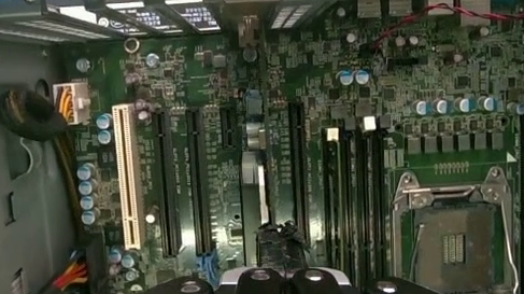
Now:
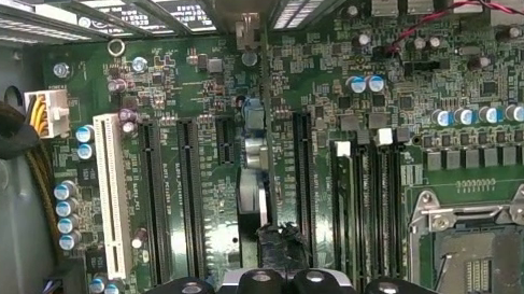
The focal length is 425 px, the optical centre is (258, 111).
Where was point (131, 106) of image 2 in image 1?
[145, 97]
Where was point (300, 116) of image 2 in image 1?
[295, 106]
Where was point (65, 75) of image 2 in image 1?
[86, 70]
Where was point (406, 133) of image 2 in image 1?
[388, 120]
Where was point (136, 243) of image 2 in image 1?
[149, 219]
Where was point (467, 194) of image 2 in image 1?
[443, 175]
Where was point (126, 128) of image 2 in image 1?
[141, 116]
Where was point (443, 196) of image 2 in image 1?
[422, 177]
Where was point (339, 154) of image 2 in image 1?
[329, 139]
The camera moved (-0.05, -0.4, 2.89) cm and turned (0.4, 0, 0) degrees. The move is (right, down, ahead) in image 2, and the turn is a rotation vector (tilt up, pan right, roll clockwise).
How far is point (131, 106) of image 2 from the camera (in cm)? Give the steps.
In image 1: (145, 97)
Lens distortion: small
With the camera's turn undone = (145, 97) rotated by (-0.4, 0, 0) degrees = (145, 100)
Shift in x = 145 - 131 = 14 px
Pixels from centre = 145 - 258 = -113 px
Depth = (focal length × move right - pixels from centre × move ahead) / shift = (425 × (-0.05) - (-113) × 2.89) / 14 = (-21.25 - (-326.57)) / 14 = 305.32 / 14 = 21.8 cm
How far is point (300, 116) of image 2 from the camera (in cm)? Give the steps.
In image 1: (295, 106)
Lens distortion: small
With the camera's turn undone = (295, 106) rotated by (-0.4, 0, 0) degrees = (295, 109)
Shift in y = 109 - 116 = -7 px, too small to triangulate
Depth by eye ≈ 22.3 cm
